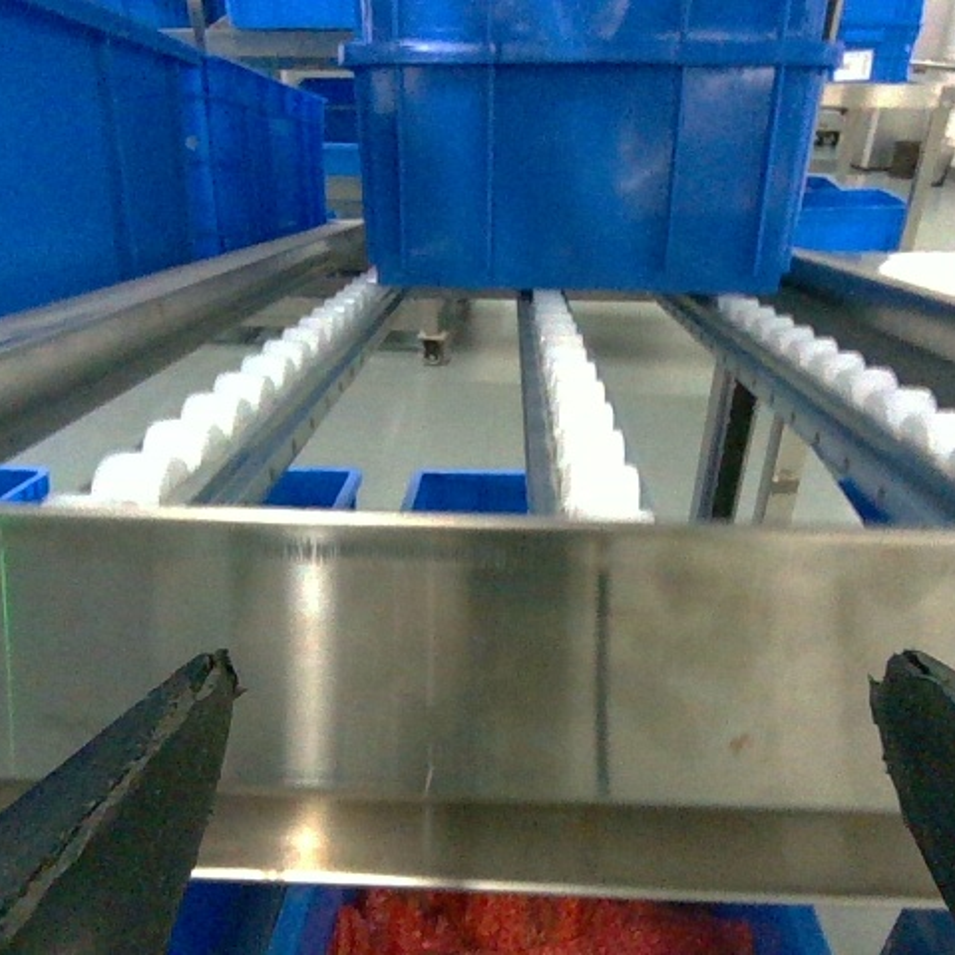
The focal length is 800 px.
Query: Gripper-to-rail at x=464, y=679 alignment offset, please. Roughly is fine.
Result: Move 1 inch to the left and 2 inches down to align with the rail at x=464, y=679.
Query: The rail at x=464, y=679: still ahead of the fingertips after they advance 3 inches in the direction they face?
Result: no
